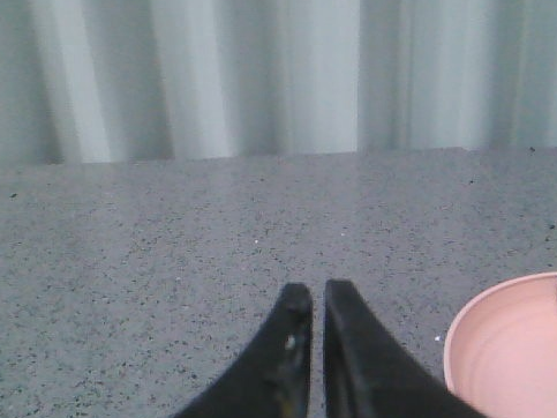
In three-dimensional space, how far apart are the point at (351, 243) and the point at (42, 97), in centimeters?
42.8 cm
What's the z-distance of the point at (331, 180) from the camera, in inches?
23.4 in
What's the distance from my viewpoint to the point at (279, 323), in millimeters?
94 mm
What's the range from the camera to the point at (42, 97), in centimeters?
68.6 cm
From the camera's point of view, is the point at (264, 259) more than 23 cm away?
yes
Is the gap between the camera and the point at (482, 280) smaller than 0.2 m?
no
